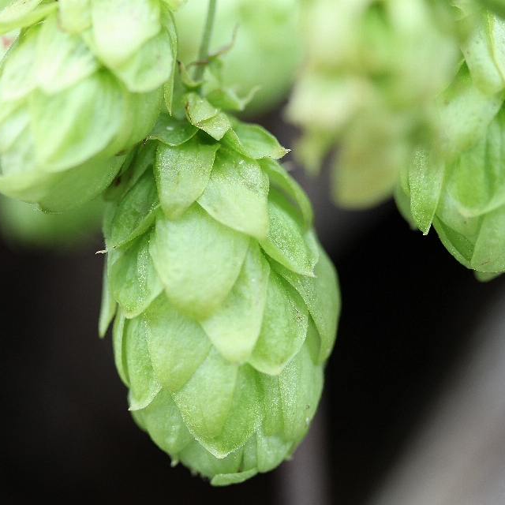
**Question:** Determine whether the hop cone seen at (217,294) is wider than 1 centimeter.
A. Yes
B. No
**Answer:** A.

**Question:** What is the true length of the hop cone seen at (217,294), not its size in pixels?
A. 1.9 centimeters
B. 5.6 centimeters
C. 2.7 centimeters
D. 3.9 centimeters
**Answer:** D.

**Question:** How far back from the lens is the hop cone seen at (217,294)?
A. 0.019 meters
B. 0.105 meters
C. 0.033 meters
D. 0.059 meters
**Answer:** B.

